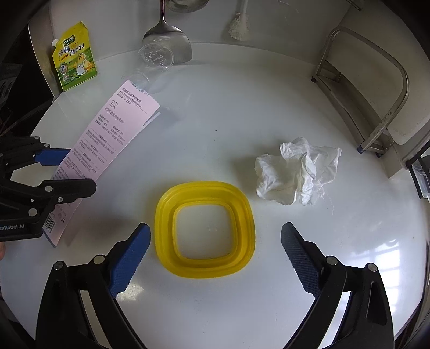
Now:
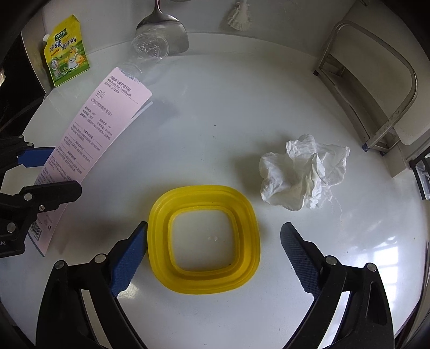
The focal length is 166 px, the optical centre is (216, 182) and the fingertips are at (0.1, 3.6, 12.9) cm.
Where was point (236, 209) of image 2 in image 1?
[234, 204]
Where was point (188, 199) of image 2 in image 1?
[191, 194]
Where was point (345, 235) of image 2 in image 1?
[341, 232]
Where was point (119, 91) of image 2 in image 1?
[131, 102]
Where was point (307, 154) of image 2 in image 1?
[299, 155]
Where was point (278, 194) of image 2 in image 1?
[273, 191]
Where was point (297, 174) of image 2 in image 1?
[290, 173]
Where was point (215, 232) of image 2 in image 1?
[215, 224]
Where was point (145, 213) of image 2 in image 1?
[152, 207]
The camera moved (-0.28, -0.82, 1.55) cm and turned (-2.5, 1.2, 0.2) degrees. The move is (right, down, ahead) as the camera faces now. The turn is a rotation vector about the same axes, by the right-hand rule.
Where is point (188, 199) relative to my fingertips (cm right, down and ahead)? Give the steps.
Same point in image 1: (191, 194)
Lens distortion: small
Without the rotation = (191, 194) rotated by (2.5, -1.2, -0.2) degrees = (188, 187)
Parallax in y = 187 - 199 = -12 px
Pixels from centre = 187 - 182 = 5 px
Depth = (focal length * move down - pixels from centre * move ahead) / parallax = (166 * (-0.82) - 5 * 1.55) / (-12) = (-136.12 - 7.75) / (-12) = -143.87 / (-12) = 12.0 cm
Right of the camera = (x - centre x) * depth / focal length = (188 - 216) * 12.0 / 166 = -2.0 cm
Down from the camera = (y - centre y) * depth / focal length = (199 - 182) * 12.0 / 166 = 1.2 cm
Offset = (right, down, depth) - fingertips = (-2.0, 1.2, 12.0) - (0.1, 3.6, 12.9) = (-2.1, -2.4, -0.9) cm
Between the fingers? no
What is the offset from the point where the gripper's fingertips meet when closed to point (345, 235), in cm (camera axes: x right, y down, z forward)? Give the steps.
Same point in image 1: (341, 232)
Lens distortion: too large to triangulate
Depth ≈ 12.3 cm
Right of the camera ≈ 13.0 cm
Down from the camera ≈ 5.3 cm
Offset = (right, down, depth) - fingertips = (13.0, 5.3, 12.3) - (0.1, 3.6, 12.9) = (12.9, 1.7, -0.6) cm
Between the fingers? no
